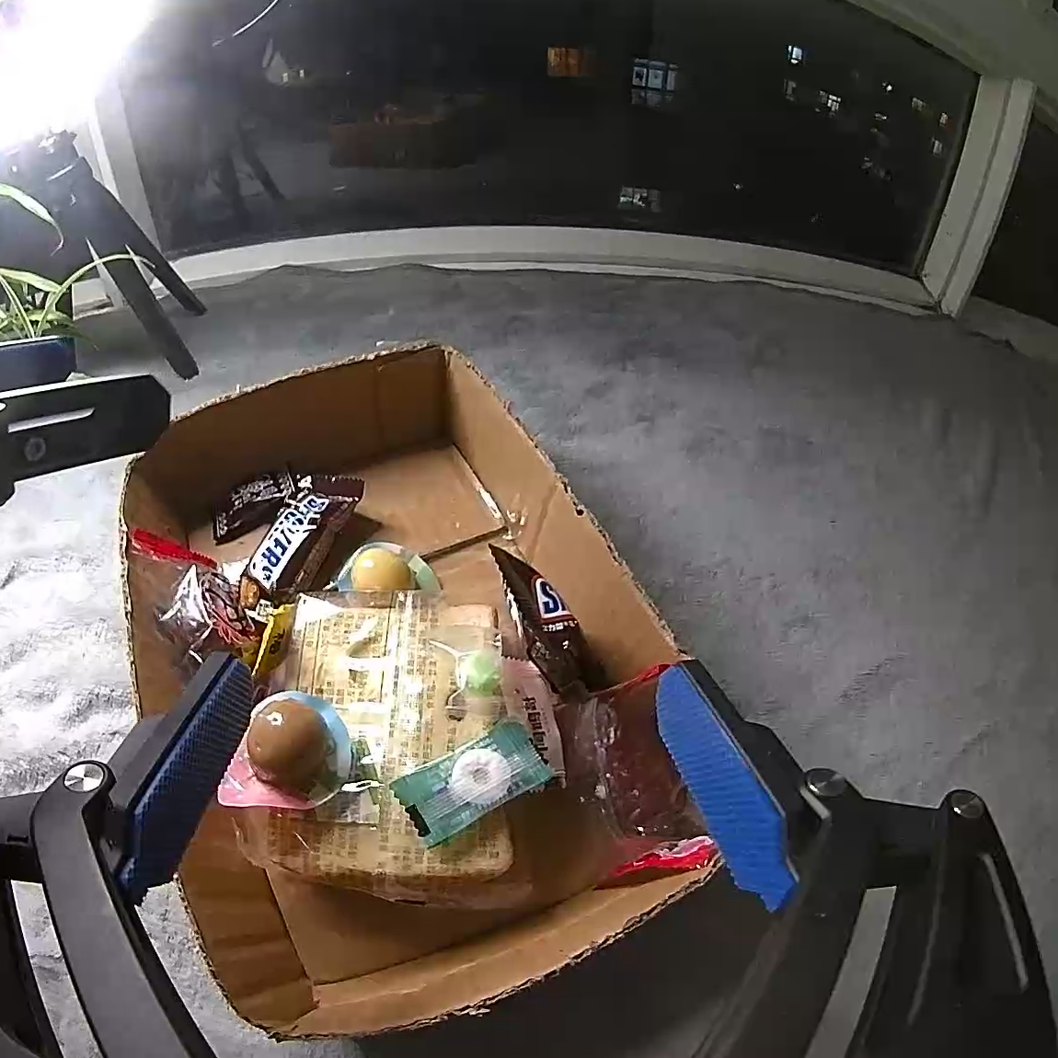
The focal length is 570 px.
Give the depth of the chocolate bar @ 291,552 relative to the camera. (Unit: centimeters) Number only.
24.2
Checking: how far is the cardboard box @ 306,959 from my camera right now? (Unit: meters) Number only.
0.154
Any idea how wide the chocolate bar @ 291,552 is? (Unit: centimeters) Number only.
2.9
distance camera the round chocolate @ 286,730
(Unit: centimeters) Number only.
16.2
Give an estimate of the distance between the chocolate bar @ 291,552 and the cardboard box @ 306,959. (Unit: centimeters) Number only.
17.0
